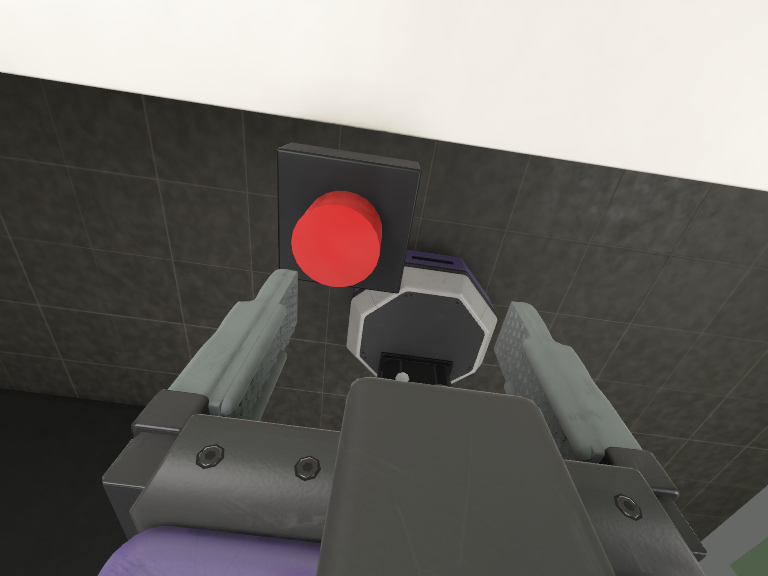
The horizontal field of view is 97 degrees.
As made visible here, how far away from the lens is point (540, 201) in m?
1.136

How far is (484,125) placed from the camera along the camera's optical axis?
0.738 feet

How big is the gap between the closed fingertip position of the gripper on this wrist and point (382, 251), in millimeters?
87

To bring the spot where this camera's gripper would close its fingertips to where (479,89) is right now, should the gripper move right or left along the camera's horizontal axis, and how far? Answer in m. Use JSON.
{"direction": "right", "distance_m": 0.052}

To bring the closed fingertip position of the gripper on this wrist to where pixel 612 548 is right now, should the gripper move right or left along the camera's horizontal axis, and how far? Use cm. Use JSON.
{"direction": "right", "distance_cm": 3.1}

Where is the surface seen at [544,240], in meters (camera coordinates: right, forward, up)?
(0.565, 1.202, 0.167)

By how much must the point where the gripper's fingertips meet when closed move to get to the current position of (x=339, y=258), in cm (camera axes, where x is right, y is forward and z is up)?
(-3.4, 4.6, 2.9)

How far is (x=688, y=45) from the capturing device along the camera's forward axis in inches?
7.89

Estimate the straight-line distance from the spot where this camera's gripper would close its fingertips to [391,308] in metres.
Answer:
0.912

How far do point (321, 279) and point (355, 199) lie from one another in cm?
5.3

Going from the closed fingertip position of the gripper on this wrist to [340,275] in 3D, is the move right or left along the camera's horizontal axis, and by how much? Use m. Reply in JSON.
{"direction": "left", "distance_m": 0.034}

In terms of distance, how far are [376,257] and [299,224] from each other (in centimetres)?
4.8

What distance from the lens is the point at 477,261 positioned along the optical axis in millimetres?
1251

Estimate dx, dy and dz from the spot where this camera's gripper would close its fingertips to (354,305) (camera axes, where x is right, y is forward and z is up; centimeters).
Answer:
(-10.5, 96.2, -4.7)

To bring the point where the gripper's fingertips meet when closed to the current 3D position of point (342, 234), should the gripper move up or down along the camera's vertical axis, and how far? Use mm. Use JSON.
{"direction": "up", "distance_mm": 42}

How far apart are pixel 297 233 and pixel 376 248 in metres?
0.046

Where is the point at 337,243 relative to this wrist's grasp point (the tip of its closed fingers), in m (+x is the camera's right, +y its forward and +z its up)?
(-0.035, 0.041, 0.037)

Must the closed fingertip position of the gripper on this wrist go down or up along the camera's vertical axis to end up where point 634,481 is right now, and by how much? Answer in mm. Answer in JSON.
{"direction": "down", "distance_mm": 29}

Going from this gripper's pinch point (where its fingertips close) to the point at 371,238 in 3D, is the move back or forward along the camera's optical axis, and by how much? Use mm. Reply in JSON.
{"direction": "forward", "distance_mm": 39}

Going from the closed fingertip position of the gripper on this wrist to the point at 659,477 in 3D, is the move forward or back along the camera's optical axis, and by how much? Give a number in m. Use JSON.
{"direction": "back", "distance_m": 0.077}
